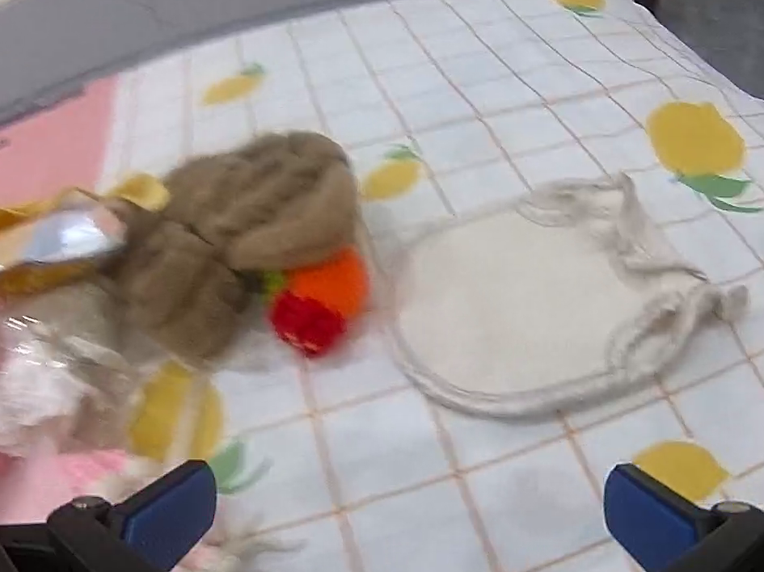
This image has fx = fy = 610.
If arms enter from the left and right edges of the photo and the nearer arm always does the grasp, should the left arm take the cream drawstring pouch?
No.
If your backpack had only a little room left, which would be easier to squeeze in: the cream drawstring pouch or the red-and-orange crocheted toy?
The red-and-orange crocheted toy.
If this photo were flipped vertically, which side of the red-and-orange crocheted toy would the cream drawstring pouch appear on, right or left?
Right.
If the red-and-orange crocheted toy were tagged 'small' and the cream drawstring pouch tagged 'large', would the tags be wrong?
No.
